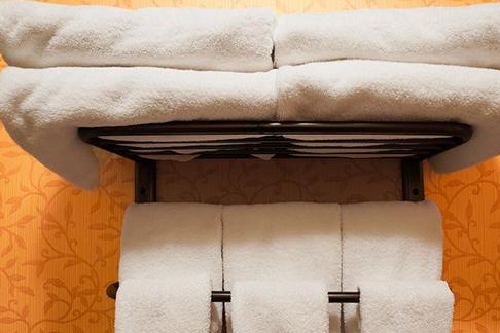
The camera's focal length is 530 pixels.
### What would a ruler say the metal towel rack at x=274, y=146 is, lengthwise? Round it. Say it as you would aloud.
Fifty-three centimetres

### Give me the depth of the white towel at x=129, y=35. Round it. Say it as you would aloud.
Sixty-four centimetres

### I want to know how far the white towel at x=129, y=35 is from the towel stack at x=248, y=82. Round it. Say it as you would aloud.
Sixteen centimetres

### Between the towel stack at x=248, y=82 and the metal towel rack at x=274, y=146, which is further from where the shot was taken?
The metal towel rack

